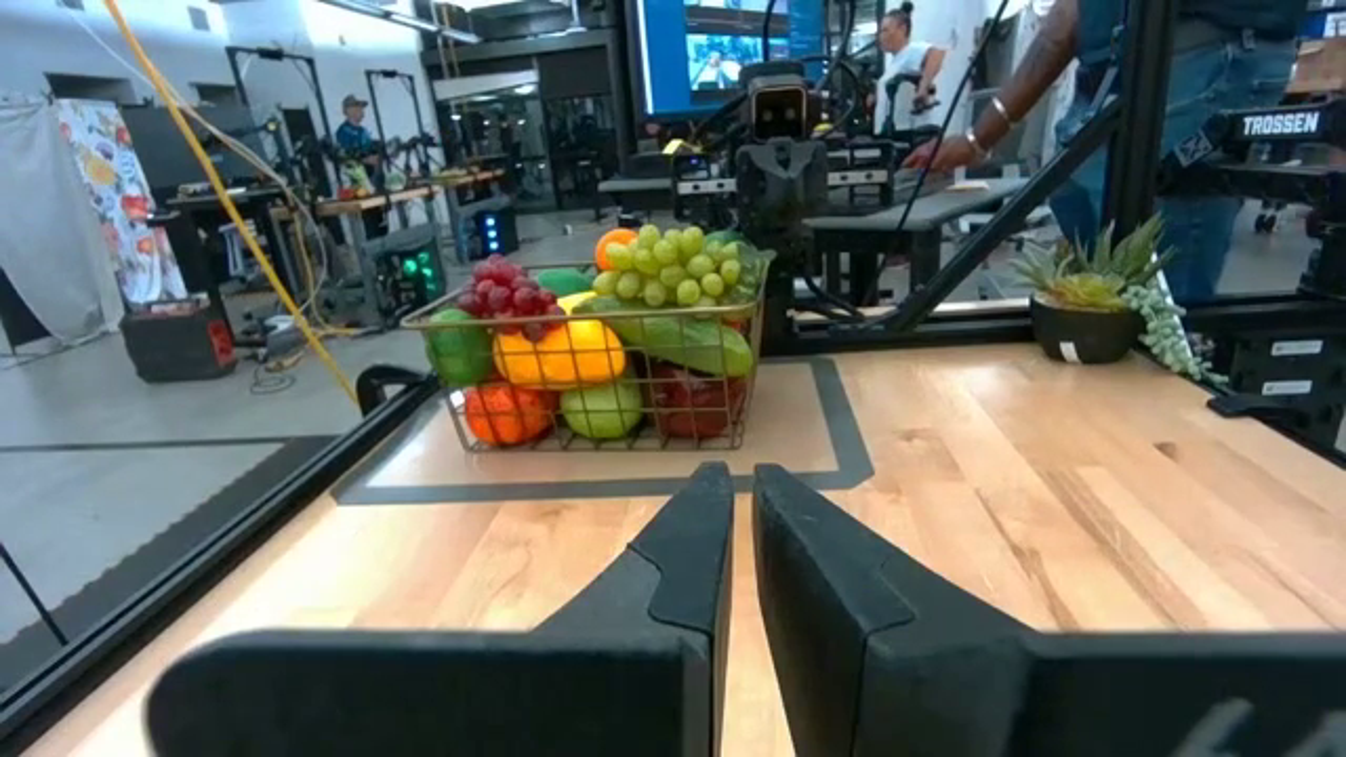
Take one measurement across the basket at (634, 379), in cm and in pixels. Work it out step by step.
Real size ~ 25.6 cm
Opposite edges: (437, 371), (756, 366)
Size in pixels = sqrt((756 - 437)**2 + (371 - 366)**2) = 319 px
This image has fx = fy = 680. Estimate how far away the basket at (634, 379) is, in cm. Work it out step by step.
Depth = focal length * real size / size in pixels = 680 * 25.6 / 319 = 54.6 cm
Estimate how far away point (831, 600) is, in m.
0.067
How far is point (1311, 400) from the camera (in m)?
0.701
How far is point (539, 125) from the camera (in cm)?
515.1
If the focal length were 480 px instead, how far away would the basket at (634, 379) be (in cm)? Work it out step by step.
Depth = focal length * real size / size in pixels = 480 * 25.6 / 319 = 38.5 cm
